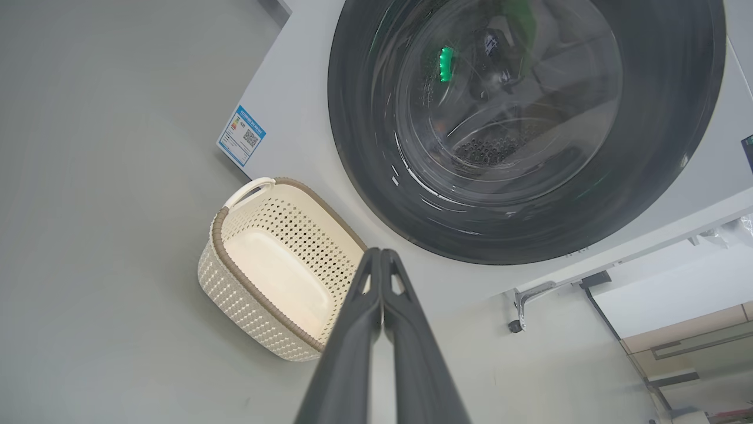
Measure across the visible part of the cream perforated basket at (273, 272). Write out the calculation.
Actual size ≈ 23.0 cm
Edges: (247, 333), (309, 188)
Size in the image = √((309 − 247)² + (333 − 188)²) = 158 px
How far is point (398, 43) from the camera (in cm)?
34.4
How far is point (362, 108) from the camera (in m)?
0.388
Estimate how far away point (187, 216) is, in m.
0.449
